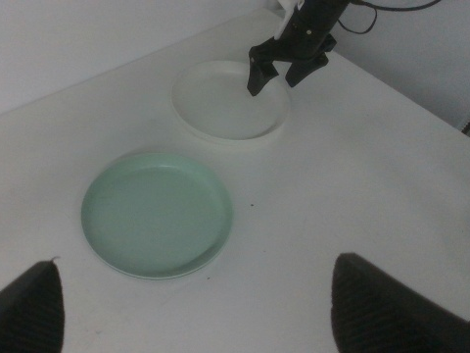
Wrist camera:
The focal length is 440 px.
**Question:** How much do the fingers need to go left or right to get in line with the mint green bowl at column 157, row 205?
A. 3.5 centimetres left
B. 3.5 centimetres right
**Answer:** A.

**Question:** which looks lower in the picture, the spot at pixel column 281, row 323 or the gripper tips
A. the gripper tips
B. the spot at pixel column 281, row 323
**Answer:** B.

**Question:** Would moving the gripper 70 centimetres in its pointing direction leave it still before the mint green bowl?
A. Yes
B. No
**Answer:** B.

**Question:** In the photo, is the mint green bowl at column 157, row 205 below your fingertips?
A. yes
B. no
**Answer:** B.

